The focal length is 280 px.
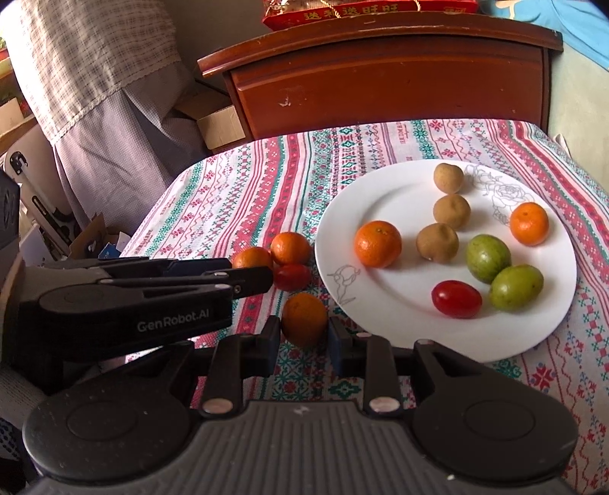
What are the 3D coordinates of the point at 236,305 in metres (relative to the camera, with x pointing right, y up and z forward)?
(-0.048, -0.036, 0.206)

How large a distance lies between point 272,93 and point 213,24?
1.675 ft

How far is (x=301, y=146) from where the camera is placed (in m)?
0.343

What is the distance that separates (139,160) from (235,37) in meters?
0.441

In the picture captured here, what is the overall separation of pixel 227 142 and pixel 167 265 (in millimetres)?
405

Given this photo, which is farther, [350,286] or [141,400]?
[350,286]

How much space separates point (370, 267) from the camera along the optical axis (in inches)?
7.16

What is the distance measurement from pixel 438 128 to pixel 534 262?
22.5cm

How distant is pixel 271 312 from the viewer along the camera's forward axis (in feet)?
0.635

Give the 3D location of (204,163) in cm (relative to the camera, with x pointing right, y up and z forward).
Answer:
(-14.4, 13.9, 38.8)

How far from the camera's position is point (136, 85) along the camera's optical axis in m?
0.392

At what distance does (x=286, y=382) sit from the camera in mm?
152

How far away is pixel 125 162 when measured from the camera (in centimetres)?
45.8

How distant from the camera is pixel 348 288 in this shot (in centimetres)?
17.3

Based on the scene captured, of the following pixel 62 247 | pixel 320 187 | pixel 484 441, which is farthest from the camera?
pixel 62 247

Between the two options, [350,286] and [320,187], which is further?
[320,187]

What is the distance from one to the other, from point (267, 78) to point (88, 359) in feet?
1.160

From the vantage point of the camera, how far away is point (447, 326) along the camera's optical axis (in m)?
0.140

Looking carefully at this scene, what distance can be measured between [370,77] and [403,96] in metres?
0.047

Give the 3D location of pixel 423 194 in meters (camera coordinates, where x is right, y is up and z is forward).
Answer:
(0.108, 0.055, 0.229)

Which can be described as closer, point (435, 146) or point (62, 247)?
point (435, 146)

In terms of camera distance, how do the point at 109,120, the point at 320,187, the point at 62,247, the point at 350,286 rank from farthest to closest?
the point at 62,247
the point at 109,120
the point at 320,187
the point at 350,286

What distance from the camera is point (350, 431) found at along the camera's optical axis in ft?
0.162
